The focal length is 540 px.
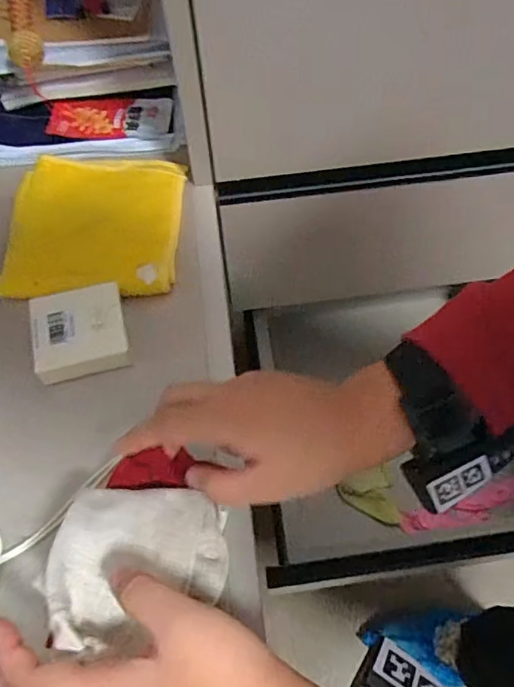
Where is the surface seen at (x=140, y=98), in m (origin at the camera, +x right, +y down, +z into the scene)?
(-0.119, -0.251, 0.550)

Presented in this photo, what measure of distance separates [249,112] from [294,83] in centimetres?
4.8

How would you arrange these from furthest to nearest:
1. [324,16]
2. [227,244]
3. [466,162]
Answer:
[227,244] → [466,162] → [324,16]

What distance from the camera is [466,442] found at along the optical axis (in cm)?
30.3

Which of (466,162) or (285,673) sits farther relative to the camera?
(466,162)

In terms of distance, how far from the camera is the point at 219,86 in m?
0.459

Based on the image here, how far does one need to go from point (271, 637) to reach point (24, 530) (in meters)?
0.782

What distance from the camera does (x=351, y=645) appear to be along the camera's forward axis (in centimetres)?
102.9

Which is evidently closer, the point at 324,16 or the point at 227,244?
the point at 324,16

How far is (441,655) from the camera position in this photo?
932mm

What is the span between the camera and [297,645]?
1023mm

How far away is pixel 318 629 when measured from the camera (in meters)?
1.043

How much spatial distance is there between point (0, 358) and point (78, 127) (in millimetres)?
256

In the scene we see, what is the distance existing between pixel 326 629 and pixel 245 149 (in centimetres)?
91.5

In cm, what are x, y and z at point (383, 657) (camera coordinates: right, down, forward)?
(6.3, 15.7, 27.5)

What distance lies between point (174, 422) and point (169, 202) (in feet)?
0.874

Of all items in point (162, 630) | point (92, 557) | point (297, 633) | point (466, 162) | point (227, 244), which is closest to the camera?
point (162, 630)

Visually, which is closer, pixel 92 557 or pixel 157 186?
pixel 92 557

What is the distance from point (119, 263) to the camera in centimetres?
46.1

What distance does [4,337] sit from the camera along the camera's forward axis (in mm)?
587

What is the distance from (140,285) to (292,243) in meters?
0.329

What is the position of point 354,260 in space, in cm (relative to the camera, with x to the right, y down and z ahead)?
(13.6, -11.6, 75.7)

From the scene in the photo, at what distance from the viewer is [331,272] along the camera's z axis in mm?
775
